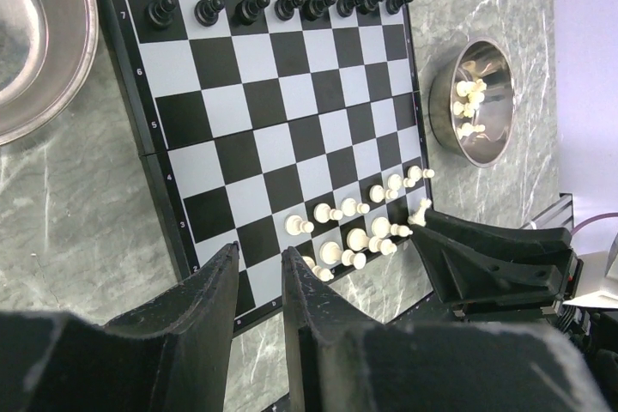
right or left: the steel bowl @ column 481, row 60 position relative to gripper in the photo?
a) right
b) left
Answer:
a) right
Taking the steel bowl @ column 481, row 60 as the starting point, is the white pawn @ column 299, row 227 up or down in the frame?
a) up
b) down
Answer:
b) down
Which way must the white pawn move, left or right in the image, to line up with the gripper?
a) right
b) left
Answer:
b) left
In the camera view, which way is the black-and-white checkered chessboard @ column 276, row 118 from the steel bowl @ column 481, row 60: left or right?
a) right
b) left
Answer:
b) left
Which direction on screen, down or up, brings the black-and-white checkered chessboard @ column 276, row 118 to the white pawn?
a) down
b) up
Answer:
a) down
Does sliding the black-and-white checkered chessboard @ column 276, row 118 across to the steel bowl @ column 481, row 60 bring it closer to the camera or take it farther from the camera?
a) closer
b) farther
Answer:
b) farther
